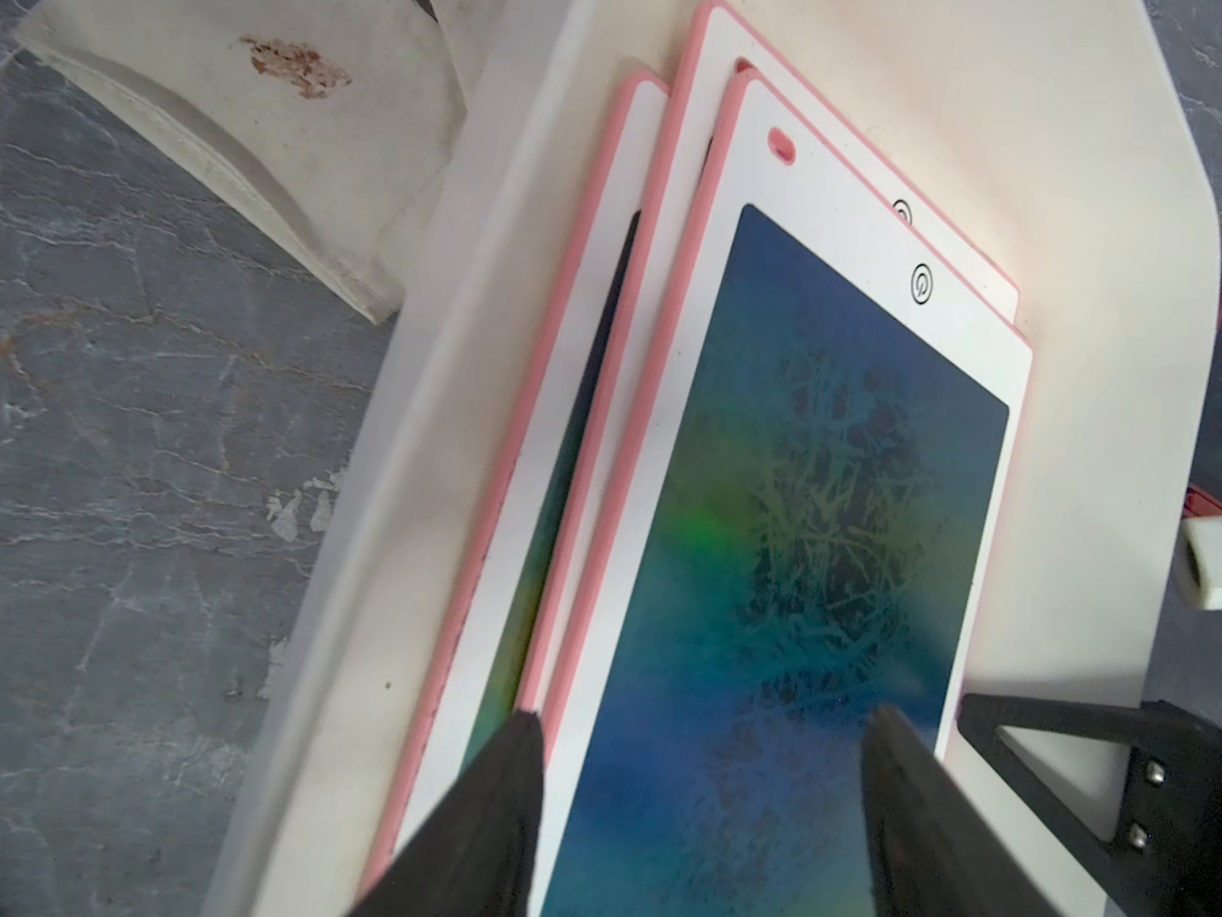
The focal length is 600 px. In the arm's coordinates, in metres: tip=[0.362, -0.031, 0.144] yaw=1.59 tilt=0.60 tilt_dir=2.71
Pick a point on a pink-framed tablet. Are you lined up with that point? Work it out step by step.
Pink-framed tablet: pixel (778, 599)
Where the gripper would land if it went straight down: (628, 648)
Gap right in the picture ≈ 0.046 m
Gap up in the picture ≈ 0.006 m
Picture right, in the arm's axes = (cos(yaw), sin(yaw)) = (cos(1.59), sin(1.59)) = (-0.019, 1.000)
Picture up, in the arm's axes = (-sin(yaw), cos(yaw)) = (-1.000, -0.019)
Move = gap right × picture right + gap up × picture up = 0.046 × (-0.019, 1.000) + 0.006 × (-1.000, -0.019) = (-0.007, 0.046) m
New position = tip + move = (0.362, -0.031) + (-0.007, 0.046) = (0.355, 0.015) m
Distance to move = √((-0.007)² + 0.046²) = 0.047 m
Lined up (within 0.02 m)? 0.047 ≥ 0.02, so no
